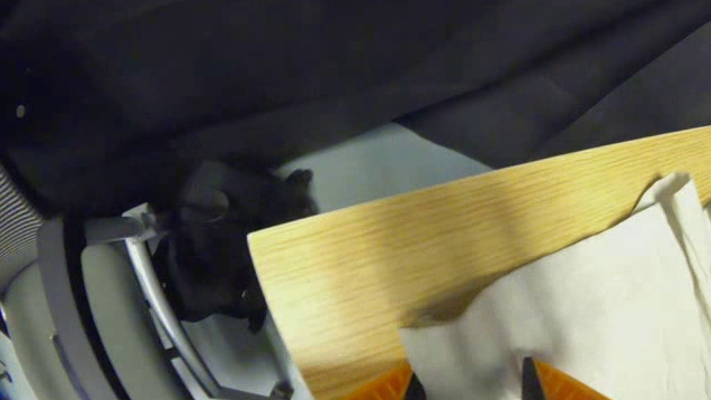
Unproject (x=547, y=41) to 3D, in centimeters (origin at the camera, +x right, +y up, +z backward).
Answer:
(29.4, 31.2, -48.1)

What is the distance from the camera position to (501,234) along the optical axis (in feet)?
0.519

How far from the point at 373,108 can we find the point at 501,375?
65.2 cm

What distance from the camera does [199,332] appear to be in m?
0.829

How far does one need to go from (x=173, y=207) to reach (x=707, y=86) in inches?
33.45

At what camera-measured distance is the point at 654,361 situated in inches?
5.40

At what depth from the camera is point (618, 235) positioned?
159mm

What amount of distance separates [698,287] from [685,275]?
0.019 metres

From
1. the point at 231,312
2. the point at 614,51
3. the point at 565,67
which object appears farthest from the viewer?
the point at 231,312

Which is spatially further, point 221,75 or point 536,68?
point 536,68

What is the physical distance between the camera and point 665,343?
0.140 m

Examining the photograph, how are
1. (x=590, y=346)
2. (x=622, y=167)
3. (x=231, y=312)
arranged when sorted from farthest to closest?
(x=231, y=312) → (x=622, y=167) → (x=590, y=346)

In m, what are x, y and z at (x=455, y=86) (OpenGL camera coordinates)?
(0.182, 0.254, -0.647)

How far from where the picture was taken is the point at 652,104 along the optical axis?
1.367ft

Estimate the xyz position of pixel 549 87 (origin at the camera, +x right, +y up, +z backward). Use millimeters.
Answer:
(360, 260, -591)

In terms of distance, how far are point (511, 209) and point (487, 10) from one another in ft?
1.431

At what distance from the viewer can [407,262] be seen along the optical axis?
0.504 ft

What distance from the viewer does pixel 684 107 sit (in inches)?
14.66

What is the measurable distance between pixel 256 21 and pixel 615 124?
60.5cm

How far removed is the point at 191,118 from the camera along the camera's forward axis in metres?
0.552

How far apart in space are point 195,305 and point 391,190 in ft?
1.954

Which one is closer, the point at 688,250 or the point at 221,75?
the point at 688,250

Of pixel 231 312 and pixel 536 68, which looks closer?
pixel 536 68
